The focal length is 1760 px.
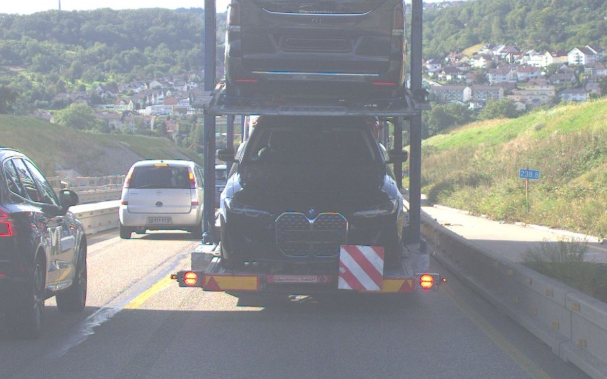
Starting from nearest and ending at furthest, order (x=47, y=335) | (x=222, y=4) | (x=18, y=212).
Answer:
(x=18, y=212), (x=47, y=335), (x=222, y=4)

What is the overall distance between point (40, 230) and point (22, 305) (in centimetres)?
62

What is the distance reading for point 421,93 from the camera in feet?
59.3

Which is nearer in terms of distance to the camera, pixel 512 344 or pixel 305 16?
pixel 512 344

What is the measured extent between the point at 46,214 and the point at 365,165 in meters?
3.82

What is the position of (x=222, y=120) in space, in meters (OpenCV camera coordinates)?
(-0.93, -0.79, 20.28)

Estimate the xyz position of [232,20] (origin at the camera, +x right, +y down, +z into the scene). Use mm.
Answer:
(-831, -1960, 20555)

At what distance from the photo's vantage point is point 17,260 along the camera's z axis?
542 inches

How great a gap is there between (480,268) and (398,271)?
6052mm

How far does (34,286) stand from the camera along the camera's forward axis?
45.3 feet

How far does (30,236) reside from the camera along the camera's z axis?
13.8 metres

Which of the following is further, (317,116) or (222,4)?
(222,4)

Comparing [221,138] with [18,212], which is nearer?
[18,212]

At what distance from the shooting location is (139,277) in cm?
2290

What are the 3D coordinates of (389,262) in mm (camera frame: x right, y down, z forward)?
(814, 678, 16619)

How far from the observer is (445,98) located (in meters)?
18.2

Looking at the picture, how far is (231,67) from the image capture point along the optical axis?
2051 cm

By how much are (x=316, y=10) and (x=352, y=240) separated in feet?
7.60

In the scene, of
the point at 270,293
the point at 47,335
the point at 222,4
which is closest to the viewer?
the point at 47,335

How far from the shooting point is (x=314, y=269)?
19474 mm

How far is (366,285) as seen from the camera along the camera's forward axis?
1663 centimetres

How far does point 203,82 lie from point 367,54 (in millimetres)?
1637

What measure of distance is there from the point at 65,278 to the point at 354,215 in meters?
3.66
